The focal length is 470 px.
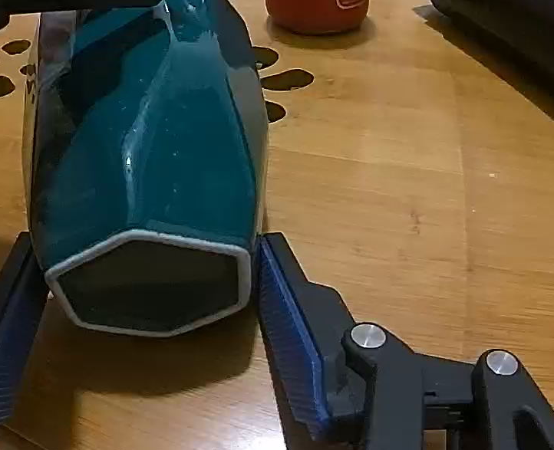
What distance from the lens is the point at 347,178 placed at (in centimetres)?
16.2

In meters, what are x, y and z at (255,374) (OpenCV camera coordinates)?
(-0.004, 0.037, 0.114)

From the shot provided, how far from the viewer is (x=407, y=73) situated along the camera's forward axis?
212 millimetres

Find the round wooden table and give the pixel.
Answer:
[463, 217]

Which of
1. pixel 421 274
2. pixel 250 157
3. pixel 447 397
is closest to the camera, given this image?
pixel 447 397

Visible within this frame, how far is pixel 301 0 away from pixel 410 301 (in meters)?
0.166

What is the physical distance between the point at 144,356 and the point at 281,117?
11.0cm

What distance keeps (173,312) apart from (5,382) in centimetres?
4.0

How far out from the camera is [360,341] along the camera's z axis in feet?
0.283

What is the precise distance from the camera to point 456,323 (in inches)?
4.87

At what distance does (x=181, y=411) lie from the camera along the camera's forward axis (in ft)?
0.347

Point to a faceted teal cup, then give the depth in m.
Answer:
[156,140], 0.088 m

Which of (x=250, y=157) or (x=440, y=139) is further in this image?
(x=440, y=139)

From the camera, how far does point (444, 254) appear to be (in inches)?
5.49

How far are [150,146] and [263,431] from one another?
69 mm

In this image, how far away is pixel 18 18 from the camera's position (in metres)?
0.289

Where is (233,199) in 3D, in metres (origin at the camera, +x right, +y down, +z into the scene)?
(-0.009, -0.005, 0.096)

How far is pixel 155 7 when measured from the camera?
4.09 inches

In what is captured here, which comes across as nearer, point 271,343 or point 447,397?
point 447,397
